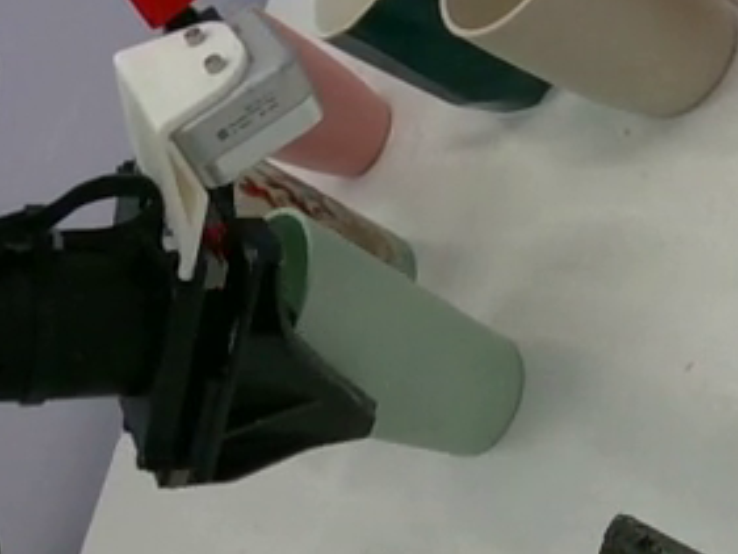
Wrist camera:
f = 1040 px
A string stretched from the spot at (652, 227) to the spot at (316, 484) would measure 9.6 inches.
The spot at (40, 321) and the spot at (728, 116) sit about 11.2 inches from each other.
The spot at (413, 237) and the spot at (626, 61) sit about 7.8 inches from each other.
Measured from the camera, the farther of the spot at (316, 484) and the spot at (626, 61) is the spot at (316, 484).
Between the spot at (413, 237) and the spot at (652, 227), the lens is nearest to the spot at (652, 227).
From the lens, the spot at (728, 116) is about 17.0 inches away.
